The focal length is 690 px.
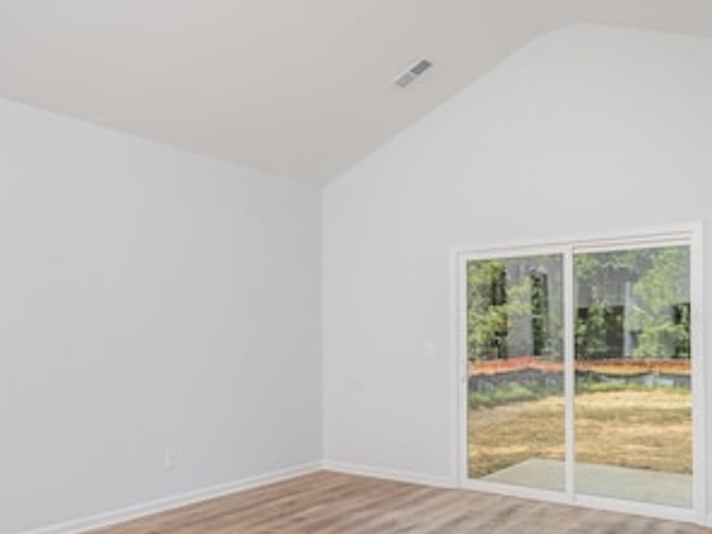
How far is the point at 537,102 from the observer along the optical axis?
5.49 meters

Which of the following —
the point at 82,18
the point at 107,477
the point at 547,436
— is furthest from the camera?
the point at 547,436

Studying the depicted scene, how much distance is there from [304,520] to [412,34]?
3362 millimetres

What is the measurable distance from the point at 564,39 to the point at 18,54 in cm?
377

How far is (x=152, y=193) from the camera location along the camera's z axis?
4955 mm

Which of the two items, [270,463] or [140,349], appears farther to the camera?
[270,463]

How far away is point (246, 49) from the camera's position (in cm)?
440

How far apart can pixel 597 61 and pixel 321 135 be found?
212 cm

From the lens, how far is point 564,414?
513 cm

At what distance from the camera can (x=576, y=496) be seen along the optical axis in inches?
198

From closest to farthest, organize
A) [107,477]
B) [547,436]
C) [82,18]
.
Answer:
[82,18], [107,477], [547,436]

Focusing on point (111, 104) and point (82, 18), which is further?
point (111, 104)

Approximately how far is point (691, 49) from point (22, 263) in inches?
178

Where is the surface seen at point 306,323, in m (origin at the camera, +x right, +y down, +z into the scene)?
(-0.46, 0.54, 6.27)

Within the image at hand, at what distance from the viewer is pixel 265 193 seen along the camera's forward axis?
5964 millimetres

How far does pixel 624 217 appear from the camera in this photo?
16.5 ft

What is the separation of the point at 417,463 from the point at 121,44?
12.7ft

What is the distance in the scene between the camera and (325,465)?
6258 millimetres

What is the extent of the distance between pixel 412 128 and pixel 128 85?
2.57 metres

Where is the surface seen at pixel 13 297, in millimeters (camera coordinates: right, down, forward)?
(-2050, 188, 4003)

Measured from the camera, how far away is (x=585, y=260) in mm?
5189

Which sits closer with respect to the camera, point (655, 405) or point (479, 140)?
point (655, 405)

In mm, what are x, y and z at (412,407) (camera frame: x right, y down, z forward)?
(471, 1218, 5826)
